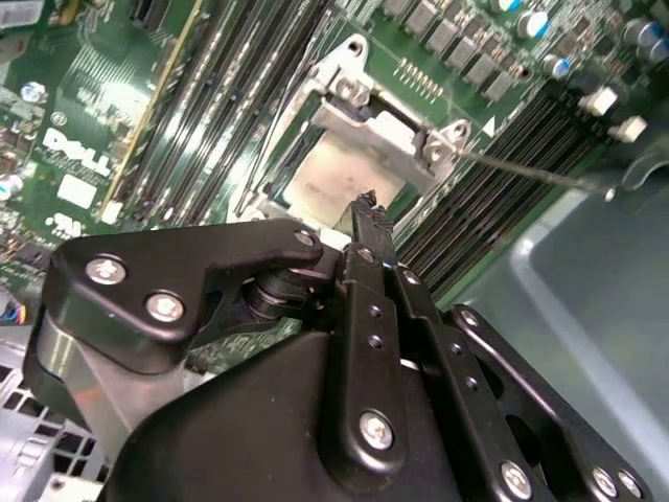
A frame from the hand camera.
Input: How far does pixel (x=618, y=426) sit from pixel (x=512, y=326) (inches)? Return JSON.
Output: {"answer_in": 2.3}
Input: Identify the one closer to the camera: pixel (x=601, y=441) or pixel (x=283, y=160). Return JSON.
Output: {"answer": "pixel (x=601, y=441)"}
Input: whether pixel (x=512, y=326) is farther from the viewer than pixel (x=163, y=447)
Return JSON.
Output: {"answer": true}
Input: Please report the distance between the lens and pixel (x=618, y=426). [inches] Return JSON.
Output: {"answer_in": 5.2}
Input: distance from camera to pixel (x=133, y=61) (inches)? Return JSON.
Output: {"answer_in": 6.0}
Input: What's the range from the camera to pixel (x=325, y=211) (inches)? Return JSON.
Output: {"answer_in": 7.2}
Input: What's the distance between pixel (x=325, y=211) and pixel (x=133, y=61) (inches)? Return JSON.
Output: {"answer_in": 3.7}
